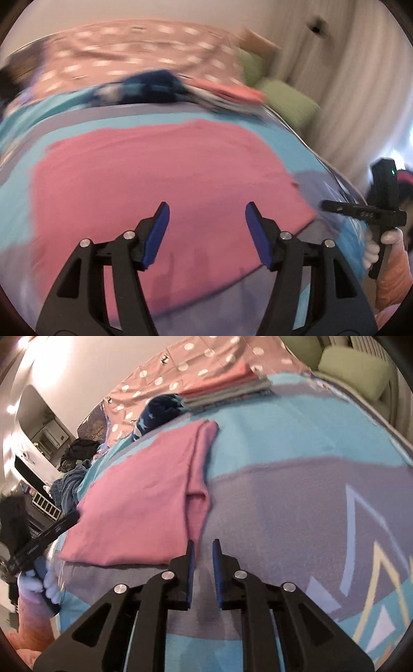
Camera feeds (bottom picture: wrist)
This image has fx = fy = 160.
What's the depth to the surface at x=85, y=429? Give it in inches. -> 44.2 inches
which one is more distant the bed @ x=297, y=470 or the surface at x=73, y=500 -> the surface at x=73, y=500
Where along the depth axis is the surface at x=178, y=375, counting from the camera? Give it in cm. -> 79.0 centimeters
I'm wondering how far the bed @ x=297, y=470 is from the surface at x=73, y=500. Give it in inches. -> 46.3 inches
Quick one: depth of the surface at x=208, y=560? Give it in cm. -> 13.5 centimeters
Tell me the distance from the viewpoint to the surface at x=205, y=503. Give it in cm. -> 17.0 centimeters
